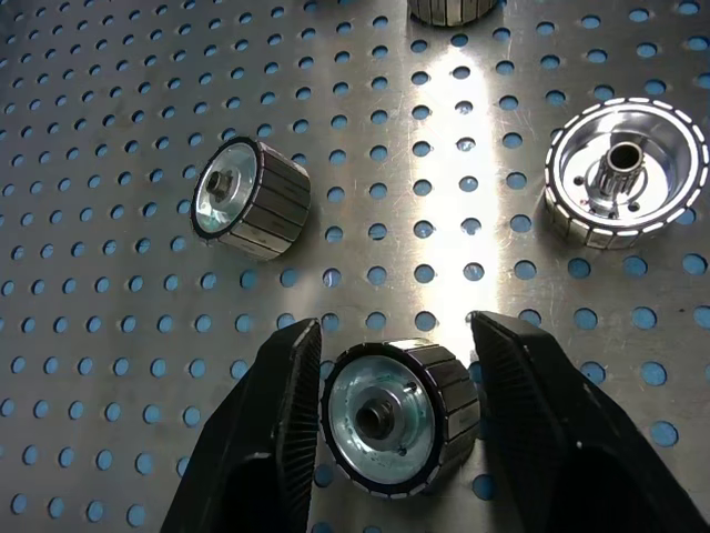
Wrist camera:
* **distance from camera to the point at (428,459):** 4 inches.
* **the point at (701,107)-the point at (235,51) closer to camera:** The point at (701,107).
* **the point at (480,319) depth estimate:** 5 inches.
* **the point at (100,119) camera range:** 8 inches.
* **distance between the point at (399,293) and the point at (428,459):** 2 inches.
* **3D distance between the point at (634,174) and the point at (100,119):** 8 inches.
